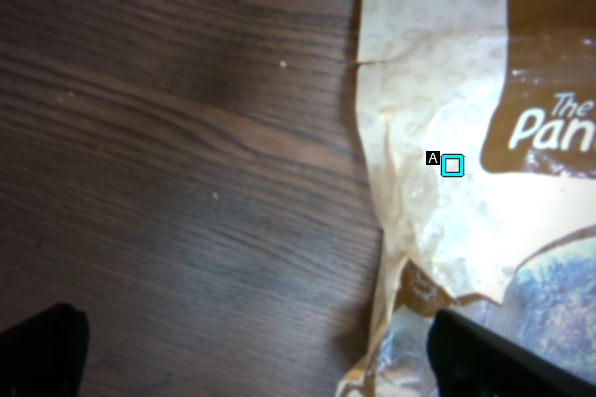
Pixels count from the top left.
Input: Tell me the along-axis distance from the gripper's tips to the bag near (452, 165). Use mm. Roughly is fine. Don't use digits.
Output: Forty-two millimetres.
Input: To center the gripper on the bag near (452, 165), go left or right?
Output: Right.
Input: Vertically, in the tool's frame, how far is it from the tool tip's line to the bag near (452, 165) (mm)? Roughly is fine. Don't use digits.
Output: Thirty millimetres up.
